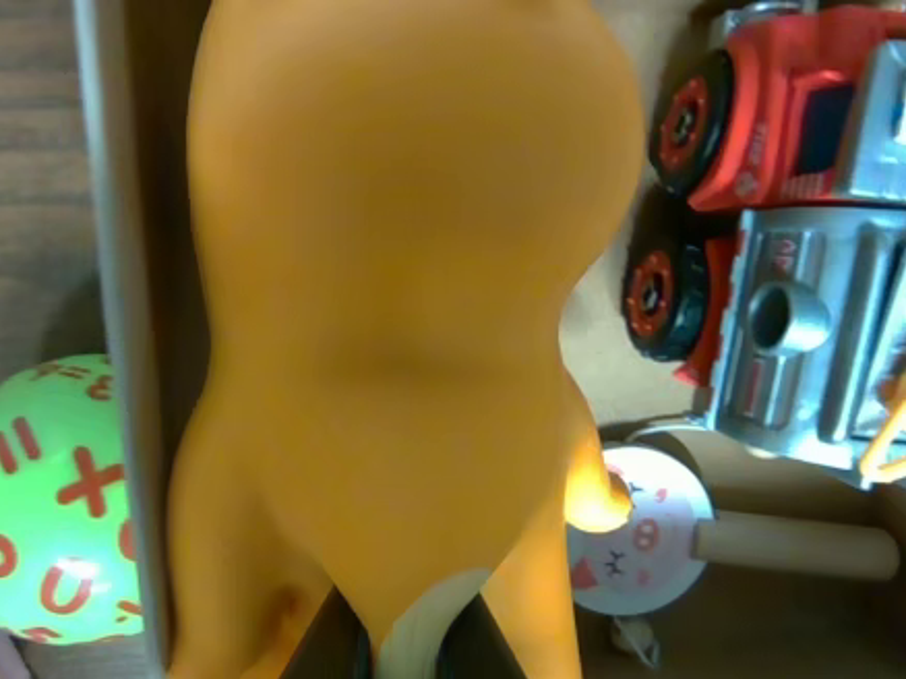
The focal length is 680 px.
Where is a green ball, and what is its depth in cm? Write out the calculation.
Position in the image: (27, 510)
Endpoints: (15, 375), (45, 643)
Apparent span = sqrt((45 - 15)^2 + (643 - 375)^2) = 270 px
Physical span ≈ 5.5 cm
Depth = focal length * physical span / apparent span = 680 * 5.5 / 270 = 13.9 cm
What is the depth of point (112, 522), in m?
0.13
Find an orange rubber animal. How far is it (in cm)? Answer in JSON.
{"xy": [385, 415], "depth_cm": 7.8}
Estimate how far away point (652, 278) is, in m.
0.16
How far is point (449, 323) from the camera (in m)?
0.08
